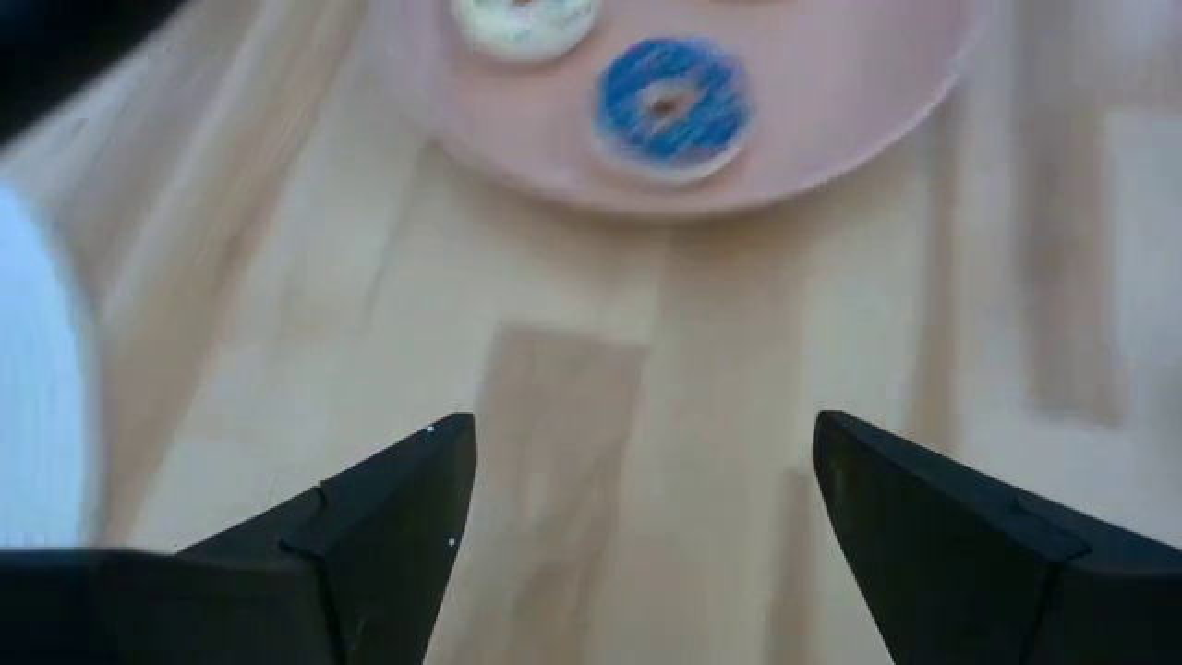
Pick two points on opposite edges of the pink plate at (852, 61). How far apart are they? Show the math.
Actual span ≈ 16.7 cm
Opposite edges: (407, 108), (933, 108)
Apparent span = 933 − 407 = 526 px
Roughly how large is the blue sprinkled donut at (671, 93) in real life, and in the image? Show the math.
Actual span ≈ 4.5 cm
Opposite edges: (597, 103), (750, 111)
Apparent span = √((750 − 597)² + (111 − 103)²) = 153 px
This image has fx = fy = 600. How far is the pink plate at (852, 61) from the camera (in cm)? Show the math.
Depth = focal length × actual span / apparent span = 600 × 16.7 / 526 = 19.0 cm
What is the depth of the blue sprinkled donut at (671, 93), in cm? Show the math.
Depth = focal length × actual span / apparent span = 600 × 4.5 / 153 = 17.6 cm
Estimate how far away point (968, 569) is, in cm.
6.8
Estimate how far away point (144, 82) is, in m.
0.224
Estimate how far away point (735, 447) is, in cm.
16.3
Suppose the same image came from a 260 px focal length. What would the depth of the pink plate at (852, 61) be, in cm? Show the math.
Depth = focal length × actual span / apparent span = 260 × 16.7 / 526 = 8.3 cm
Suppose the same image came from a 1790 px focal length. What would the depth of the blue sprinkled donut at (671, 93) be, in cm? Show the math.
Depth = focal length × actual span / apparent span = 1790 × 4.5 / 153 = 52.6 cm
